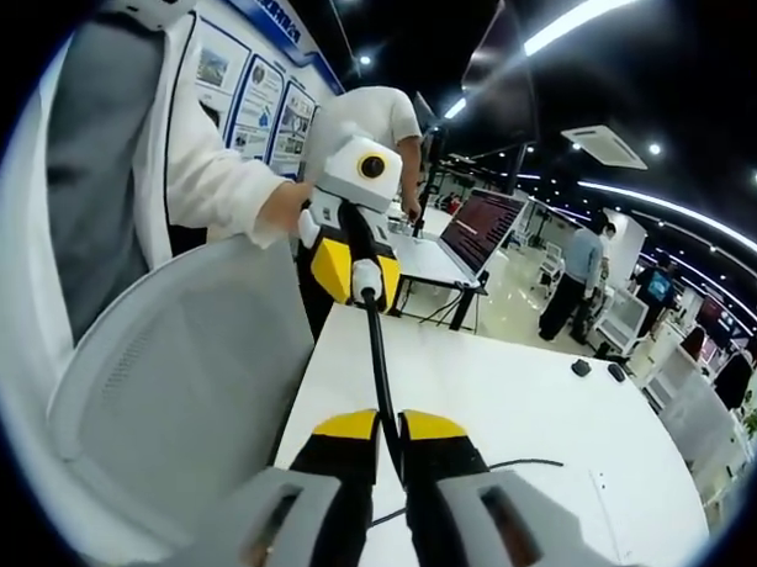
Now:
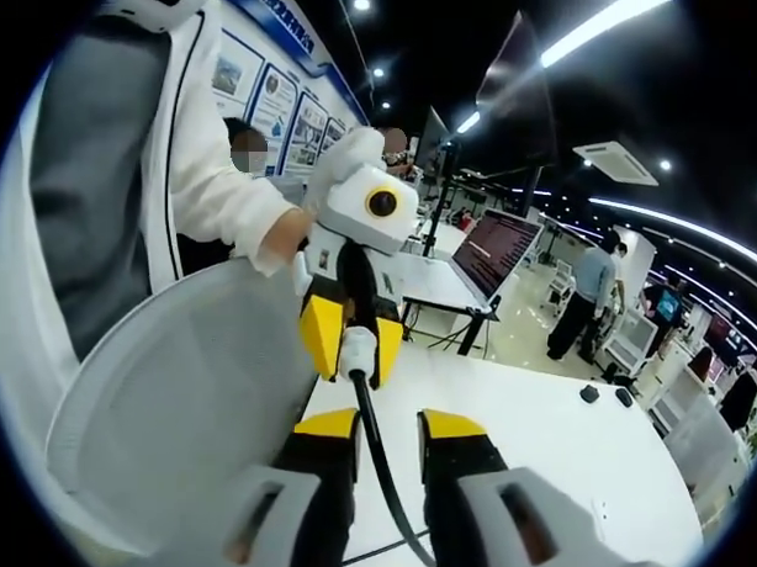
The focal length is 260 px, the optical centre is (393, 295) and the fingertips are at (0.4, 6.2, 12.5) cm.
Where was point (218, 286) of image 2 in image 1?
[217, 261]
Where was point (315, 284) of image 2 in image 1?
[323, 231]
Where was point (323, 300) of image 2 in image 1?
[332, 241]
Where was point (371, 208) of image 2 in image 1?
[363, 172]
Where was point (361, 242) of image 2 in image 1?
[356, 201]
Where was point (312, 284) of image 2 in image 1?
[320, 231]
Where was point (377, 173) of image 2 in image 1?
[367, 142]
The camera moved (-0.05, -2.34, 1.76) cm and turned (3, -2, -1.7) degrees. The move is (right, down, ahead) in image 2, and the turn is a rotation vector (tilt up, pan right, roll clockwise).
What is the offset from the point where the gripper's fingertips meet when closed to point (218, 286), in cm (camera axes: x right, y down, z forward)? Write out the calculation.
Same point in image 1: (217, 261)
Lens distortion: too large to triangulate
Estimated depth ~ 26.1 cm
Right of the camera ~ -20.9 cm
Down from the camera ~ -1.0 cm
From the fingertips = (right, down, depth) - fingertips = (-20.9, -1.0, 26.1) - (0.4, 6.2, 12.5) = (-21.3, -7.2, 13.6) cm
Is that point where the fingertips would close? no
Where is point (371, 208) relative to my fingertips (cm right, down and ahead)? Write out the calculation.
Same point in image 1: (363, 172)
Lens distortion: too large to triangulate
Estimated depth ~ 20.0 cm
Right of the camera ~ -1.7 cm
Down from the camera ~ -6.9 cm
From the fingertips = (right, down, depth) - fingertips = (-1.7, -6.9, 20.0) - (0.4, 6.2, 12.5) = (-2.1, -13.1, 7.5) cm
Is that point where the fingertips would close? no
